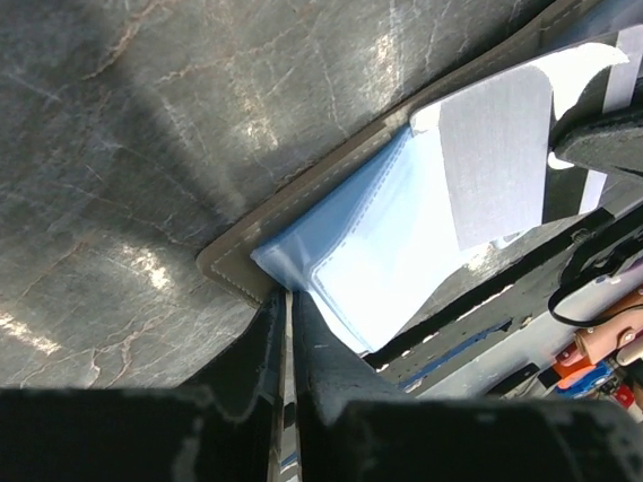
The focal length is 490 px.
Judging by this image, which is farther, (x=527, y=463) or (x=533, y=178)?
(x=533, y=178)

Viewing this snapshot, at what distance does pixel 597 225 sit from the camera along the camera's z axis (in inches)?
12.13

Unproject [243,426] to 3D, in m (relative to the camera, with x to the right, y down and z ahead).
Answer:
(-0.007, 0.016, 0.043)

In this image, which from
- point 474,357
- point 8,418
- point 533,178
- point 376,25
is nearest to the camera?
point 8,418

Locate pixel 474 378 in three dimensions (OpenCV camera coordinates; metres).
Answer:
(0.142, 0.129, 0.465)

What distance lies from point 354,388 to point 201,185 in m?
0.054

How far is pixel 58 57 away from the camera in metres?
0.069

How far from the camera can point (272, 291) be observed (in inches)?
5.52

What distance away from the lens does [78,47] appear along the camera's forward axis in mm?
70

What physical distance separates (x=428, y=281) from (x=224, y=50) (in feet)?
0.400

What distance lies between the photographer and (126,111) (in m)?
0.081

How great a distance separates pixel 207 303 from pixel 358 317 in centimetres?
5.4

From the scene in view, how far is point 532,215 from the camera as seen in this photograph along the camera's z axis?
0.535ft

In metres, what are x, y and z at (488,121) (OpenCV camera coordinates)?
(0.043, -0.031, 0.129)

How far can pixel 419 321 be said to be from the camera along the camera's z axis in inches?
10.20

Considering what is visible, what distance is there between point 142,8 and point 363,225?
8.1 cm

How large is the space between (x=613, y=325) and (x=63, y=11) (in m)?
0.665

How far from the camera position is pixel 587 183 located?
158 mm

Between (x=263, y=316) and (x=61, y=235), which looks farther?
(x=263, y=316)

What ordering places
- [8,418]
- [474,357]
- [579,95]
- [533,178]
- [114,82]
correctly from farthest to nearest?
[474,357], [533,178], [579,95], [114,82], [8,418]

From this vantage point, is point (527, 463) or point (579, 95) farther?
point (579, 95)

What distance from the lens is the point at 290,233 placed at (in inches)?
4.92
